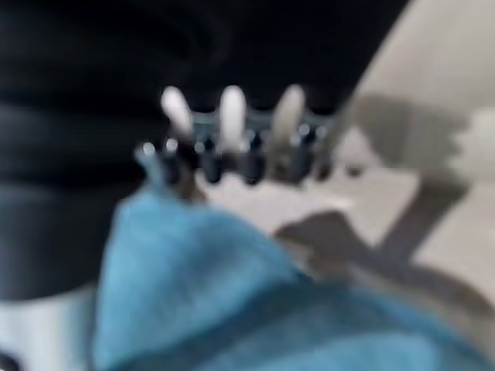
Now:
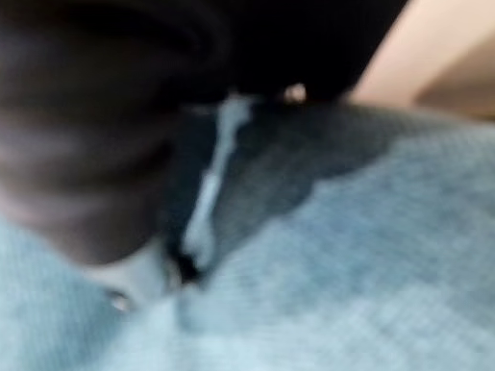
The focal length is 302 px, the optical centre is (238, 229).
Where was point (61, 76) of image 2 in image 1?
on the gripper
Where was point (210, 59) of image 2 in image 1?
on the gripper
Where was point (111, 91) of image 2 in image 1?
on the gripper
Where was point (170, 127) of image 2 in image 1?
on the gripper
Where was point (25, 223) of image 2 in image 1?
moved
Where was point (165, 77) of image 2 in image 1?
on the gripper
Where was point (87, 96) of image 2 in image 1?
on the gripper
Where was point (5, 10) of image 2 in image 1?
on the gripper
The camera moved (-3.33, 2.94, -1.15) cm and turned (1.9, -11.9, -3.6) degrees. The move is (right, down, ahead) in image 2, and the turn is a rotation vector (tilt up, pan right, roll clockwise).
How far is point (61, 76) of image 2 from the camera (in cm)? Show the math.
In image 1: it moves with the camera, so can't triangulate
Estimated depth ≈ 4.6 cm
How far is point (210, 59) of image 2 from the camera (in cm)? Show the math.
In image 1: it moves with the camera, so can't triangulate
Estimated depth ≈ 5.8 cm
